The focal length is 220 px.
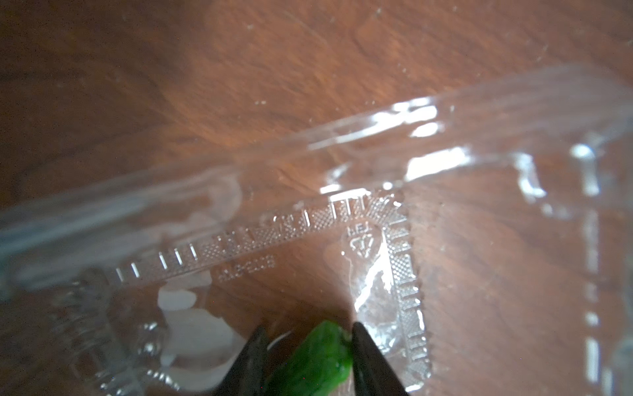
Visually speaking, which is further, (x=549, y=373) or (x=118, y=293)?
(x=549, y=373)

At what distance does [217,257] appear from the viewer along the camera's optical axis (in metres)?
0.091

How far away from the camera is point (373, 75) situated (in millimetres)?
82

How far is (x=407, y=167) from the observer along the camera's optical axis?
0.089 m

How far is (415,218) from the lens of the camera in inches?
3.67

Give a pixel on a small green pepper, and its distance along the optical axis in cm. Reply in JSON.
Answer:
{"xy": [321, 357], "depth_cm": 7.9}

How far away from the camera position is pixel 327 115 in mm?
84

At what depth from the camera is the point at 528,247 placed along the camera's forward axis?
0.327 ft

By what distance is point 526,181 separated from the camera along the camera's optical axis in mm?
94

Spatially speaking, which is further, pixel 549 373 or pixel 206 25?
pixel 549 373

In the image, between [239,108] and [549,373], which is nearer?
[239,108]

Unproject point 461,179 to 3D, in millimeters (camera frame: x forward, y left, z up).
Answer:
(92, -61, 8)

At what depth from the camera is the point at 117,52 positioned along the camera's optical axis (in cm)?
7.6

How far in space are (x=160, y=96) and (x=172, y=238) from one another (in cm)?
5.0

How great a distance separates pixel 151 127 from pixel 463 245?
0.133 meters

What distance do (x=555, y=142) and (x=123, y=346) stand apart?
199 millimetres

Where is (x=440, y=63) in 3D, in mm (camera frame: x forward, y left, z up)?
(83, -48, 48)

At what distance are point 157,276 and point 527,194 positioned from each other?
6.28 inches
